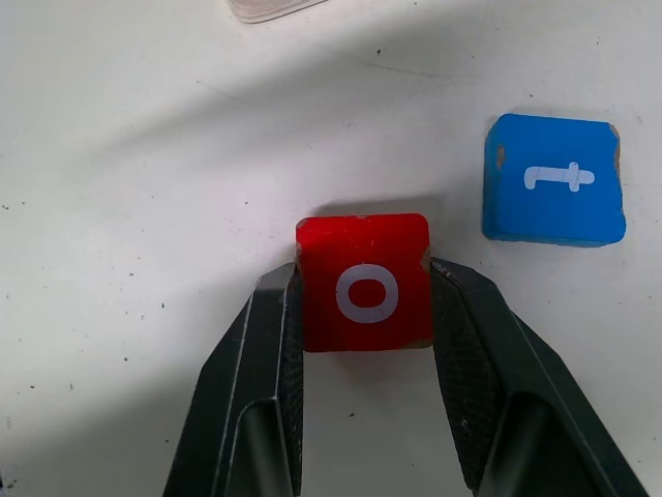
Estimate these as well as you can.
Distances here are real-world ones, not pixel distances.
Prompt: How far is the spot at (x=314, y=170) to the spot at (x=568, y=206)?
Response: Best guess: 2.6 in.

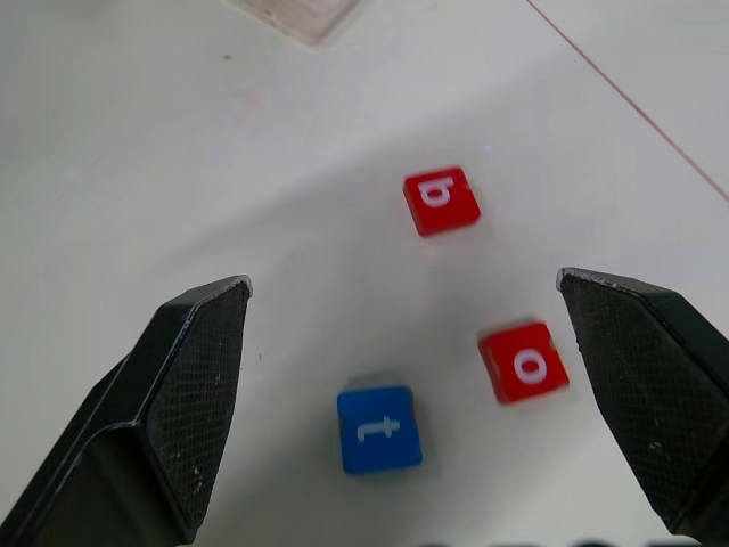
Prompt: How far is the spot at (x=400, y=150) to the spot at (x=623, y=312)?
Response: Best guess: 7.0 in.

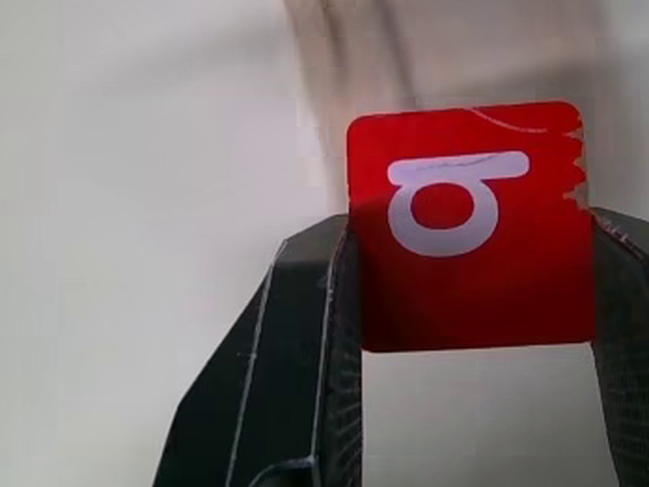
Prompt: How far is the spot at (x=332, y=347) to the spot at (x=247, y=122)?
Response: Best guess: 3.6 in.

